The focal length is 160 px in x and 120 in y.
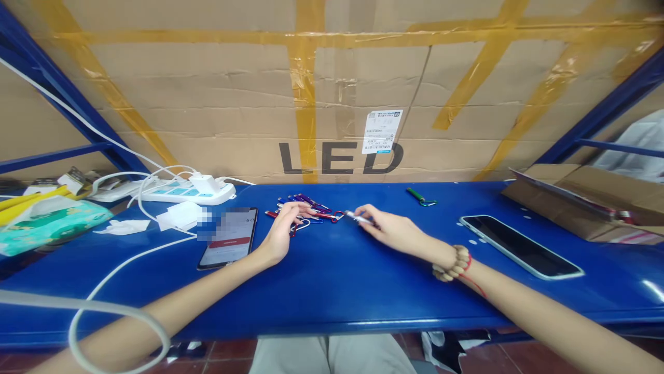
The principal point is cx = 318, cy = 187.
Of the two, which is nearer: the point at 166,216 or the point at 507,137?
the point at 166,216

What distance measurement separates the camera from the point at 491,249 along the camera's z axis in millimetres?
286

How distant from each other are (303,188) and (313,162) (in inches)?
4.73

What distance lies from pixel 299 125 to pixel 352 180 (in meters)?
0.25

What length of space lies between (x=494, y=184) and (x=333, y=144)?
20.68 inches

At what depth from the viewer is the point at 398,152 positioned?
17.17 inches

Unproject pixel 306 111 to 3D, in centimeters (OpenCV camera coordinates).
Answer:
(-2.7, -22.0, 35.8)

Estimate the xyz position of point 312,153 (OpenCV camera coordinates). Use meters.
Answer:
(-0.017, -0.119, 0.437)

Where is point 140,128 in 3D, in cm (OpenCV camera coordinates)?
(-41.0, -17.9, 37.5)

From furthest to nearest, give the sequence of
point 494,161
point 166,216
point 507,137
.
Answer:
point 494,161 > point 507,137 > point 166,216

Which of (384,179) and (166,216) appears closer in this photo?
(166,216)

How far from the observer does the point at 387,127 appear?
38.5 centimetres

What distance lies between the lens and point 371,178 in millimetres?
498

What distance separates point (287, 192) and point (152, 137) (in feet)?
1.21

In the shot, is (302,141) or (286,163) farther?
(286,163)

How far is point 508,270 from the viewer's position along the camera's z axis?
0.26 m

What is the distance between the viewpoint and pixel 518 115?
37.3 centimetres

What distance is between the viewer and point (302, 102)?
0.34 m

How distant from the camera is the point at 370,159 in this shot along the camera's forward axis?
45.2cm

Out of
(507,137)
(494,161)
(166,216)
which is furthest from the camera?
(494,161)

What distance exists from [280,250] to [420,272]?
21.2 centimetres

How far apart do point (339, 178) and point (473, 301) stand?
1.288 ft

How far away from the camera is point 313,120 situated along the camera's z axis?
0.37 meters
